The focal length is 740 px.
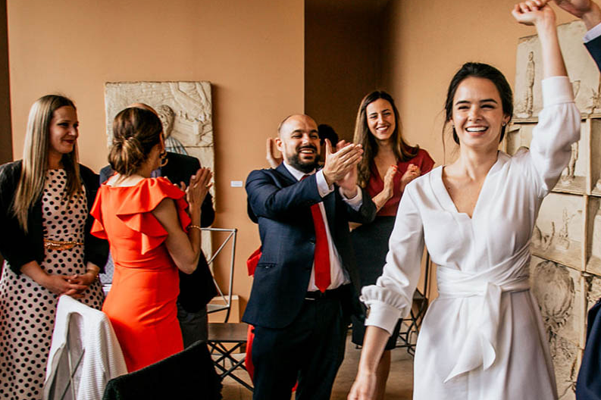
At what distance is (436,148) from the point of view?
5524 millimetres

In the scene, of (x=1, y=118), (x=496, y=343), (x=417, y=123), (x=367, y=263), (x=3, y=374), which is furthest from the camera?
(x=1, y=118)

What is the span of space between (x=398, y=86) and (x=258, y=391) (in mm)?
4678

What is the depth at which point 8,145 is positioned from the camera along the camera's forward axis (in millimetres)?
7984

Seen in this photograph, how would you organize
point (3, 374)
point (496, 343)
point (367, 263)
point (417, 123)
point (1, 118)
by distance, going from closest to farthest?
point (496, 343) → point (3, 374) → point (367, 263) → point (417, 123) → point (1, 118)

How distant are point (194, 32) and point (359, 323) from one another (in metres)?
4.17

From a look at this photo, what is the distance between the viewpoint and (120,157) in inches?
120

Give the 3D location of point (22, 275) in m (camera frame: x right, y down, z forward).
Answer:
(-1.17, 0.33, 3.33)

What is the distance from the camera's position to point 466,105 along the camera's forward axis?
208 cm

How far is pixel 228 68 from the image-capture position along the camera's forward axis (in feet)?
23.2

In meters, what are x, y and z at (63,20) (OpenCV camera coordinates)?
(-2.02, -1.54, 6.96)

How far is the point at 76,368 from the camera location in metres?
2.74

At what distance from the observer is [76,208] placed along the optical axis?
342 cm

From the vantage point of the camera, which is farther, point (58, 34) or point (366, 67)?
point (366, 67)

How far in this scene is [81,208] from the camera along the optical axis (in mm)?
3442

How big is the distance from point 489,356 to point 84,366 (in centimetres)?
142

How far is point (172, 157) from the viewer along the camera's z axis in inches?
160

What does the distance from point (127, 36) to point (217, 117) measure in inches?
40.4

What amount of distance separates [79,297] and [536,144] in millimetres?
2176

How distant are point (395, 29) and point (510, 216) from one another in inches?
223

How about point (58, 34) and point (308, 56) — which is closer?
point (58, 34)

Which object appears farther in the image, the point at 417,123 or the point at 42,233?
the point at 417,123

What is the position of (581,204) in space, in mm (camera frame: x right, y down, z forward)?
(1134, 12, 2878)
